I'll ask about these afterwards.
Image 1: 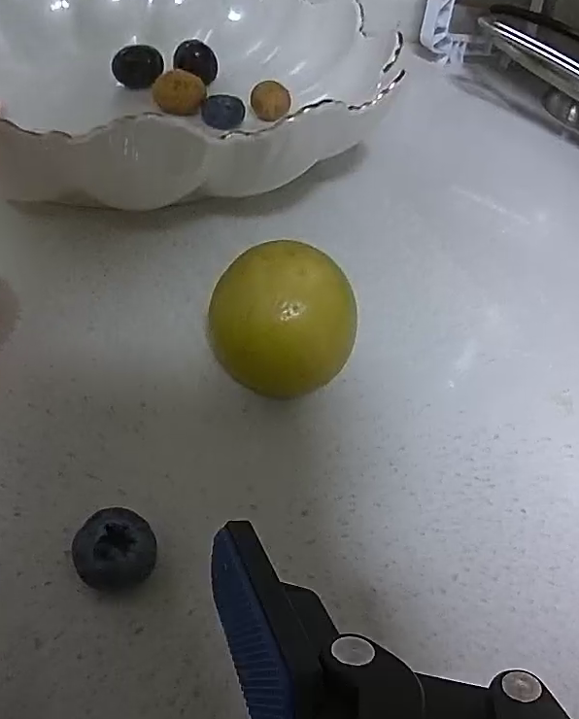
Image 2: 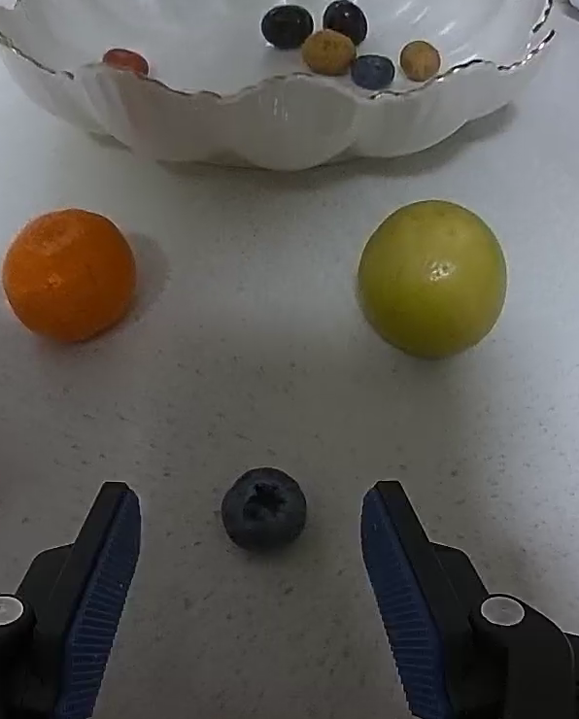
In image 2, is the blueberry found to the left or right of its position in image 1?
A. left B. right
B
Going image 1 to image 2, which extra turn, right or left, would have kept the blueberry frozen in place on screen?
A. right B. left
A
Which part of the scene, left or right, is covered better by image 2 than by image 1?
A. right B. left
B
